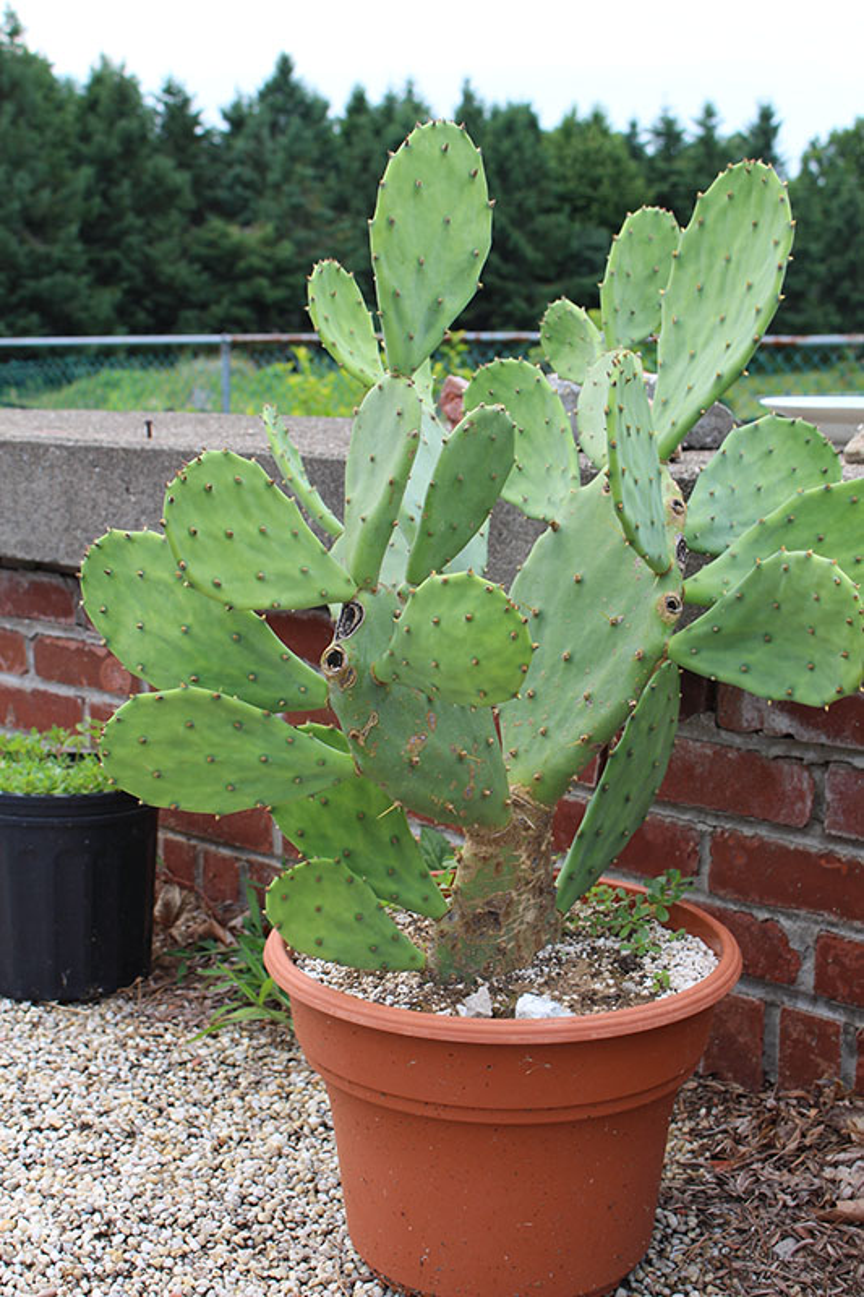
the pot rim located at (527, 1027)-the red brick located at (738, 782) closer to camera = The pot rim
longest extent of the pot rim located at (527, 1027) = 0.37 meters
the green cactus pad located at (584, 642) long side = 0.29 meters
